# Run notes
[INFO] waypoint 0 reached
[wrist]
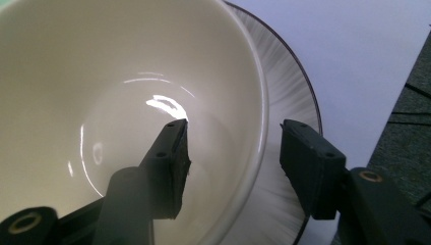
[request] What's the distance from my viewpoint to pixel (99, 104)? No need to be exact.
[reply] 0.16m
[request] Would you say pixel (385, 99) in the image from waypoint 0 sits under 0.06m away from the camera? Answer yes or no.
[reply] No
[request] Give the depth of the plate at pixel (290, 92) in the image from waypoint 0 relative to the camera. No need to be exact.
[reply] 0.13m
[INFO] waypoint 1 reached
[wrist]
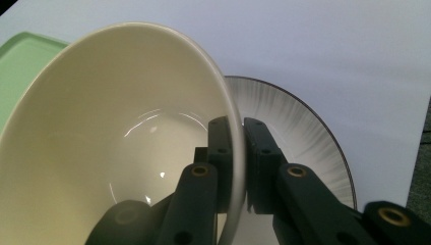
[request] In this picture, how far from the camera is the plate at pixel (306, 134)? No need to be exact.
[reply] 0.16m
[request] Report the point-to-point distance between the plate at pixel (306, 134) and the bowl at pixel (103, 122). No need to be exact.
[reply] 0.15m
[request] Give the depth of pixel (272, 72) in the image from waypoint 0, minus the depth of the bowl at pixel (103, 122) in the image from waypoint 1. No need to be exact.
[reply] -0.04m
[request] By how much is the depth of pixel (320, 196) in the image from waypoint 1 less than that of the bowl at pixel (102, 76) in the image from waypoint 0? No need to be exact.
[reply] 0.10m
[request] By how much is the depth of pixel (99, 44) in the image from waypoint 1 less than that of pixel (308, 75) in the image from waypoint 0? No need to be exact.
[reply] 0.03m
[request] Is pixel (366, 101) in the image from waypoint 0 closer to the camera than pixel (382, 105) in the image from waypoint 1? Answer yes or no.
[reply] Yes
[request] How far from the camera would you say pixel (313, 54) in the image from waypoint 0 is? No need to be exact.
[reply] 0.16m
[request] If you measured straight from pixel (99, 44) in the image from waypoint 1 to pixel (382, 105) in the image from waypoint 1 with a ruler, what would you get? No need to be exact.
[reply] 0.21m
